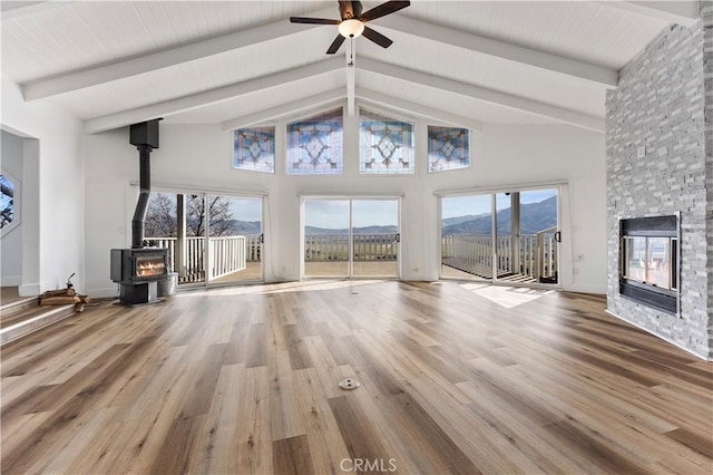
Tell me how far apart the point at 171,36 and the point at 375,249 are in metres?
5.06

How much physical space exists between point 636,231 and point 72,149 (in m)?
7.46

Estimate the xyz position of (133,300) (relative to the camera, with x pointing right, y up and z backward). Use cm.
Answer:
(-321, -91, -468)

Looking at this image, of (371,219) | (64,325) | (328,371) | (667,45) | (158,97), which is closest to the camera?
(328,371)

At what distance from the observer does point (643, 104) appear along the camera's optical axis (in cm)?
346

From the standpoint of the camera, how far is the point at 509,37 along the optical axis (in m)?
3.94

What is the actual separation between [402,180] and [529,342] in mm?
4668

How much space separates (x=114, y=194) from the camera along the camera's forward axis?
17.3ft

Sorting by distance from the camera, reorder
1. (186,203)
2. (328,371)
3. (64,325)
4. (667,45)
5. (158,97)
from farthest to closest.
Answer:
(186,203)
(158,97)
(64,325)
(667,45)
(328,371)

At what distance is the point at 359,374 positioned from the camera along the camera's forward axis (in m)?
2.31

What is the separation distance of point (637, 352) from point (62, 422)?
159 inches

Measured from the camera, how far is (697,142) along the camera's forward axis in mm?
2744

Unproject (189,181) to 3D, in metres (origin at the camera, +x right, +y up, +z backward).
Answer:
(-3.03, 1.02, -5.93)

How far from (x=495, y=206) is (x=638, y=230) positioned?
9.53 feet

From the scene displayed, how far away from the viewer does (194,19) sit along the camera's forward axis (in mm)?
3619

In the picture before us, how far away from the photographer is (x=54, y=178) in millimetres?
4383

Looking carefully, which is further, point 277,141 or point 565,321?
point 277,141

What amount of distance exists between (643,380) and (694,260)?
4.51ft

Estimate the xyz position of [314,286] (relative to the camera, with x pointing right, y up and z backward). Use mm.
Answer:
(-805, -934, -6277)

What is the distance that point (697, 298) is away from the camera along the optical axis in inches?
108

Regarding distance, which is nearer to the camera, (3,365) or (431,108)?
(3,365)

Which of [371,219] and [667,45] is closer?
[667,45]

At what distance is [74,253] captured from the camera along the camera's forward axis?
4.80 m
